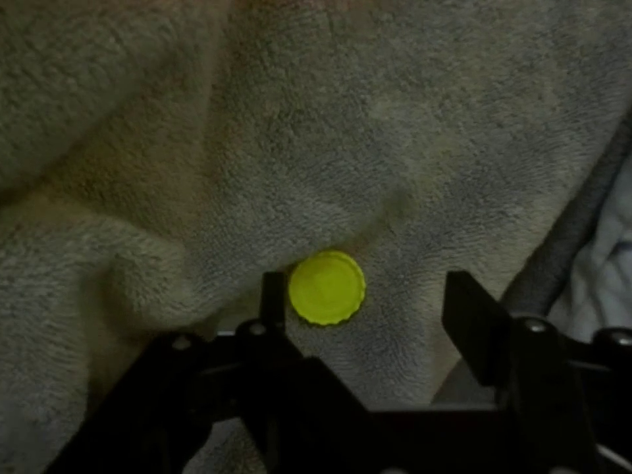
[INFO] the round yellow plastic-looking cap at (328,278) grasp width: 3.0 cm.
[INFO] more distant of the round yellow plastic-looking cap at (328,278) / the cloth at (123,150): The round yellow plastic-looking cap.
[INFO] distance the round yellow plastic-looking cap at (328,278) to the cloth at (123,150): 9.0 cm.
